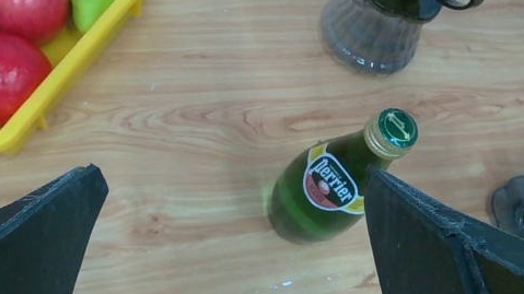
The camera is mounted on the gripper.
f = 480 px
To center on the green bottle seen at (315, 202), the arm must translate right.
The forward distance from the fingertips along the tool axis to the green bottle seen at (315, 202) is 84 millimeters.
